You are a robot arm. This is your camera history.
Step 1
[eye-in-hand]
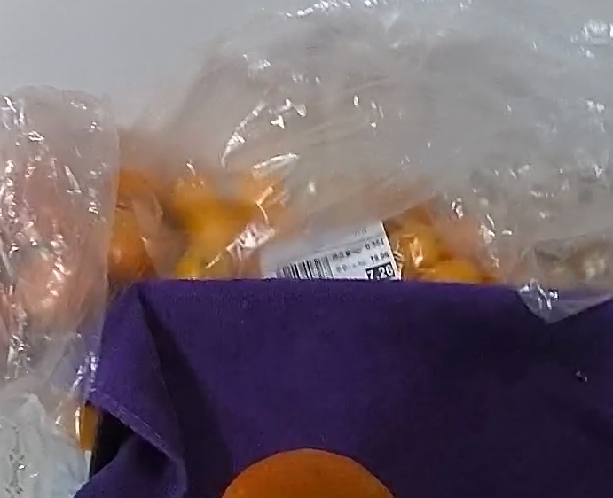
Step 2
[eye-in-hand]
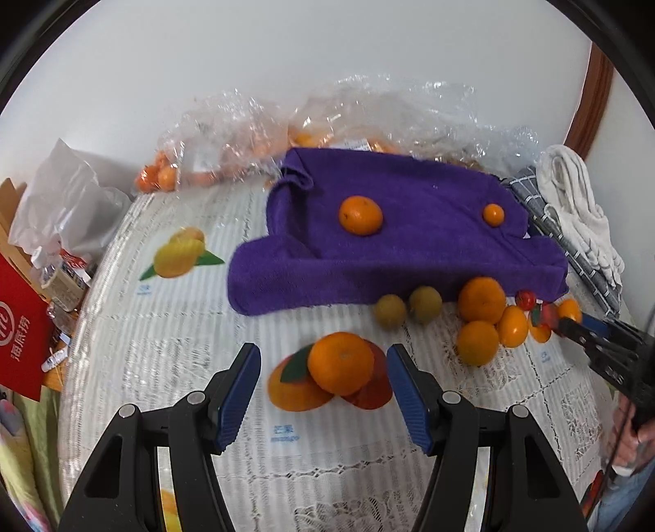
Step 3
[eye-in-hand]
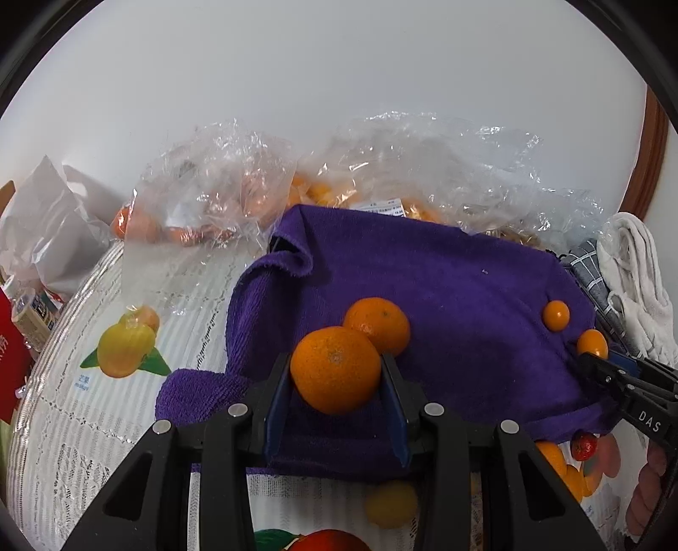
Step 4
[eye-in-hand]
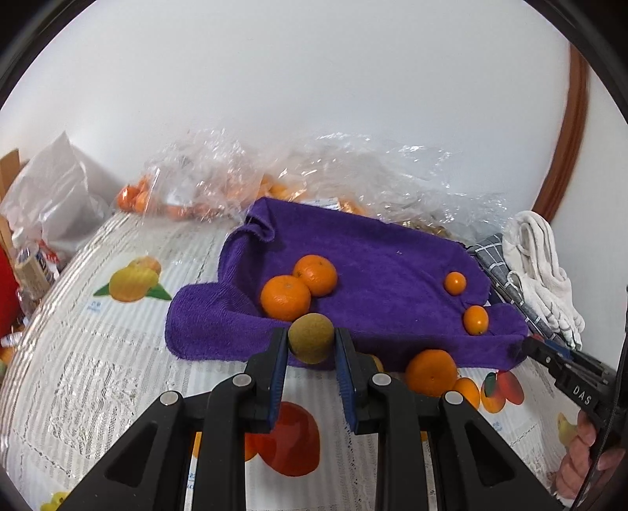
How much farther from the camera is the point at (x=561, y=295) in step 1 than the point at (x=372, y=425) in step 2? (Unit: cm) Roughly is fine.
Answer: 8
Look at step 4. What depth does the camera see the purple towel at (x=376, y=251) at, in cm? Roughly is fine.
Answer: 32
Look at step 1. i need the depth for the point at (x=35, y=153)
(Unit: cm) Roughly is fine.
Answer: 20
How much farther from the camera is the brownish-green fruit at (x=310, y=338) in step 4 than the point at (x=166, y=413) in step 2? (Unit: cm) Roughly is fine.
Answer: 4
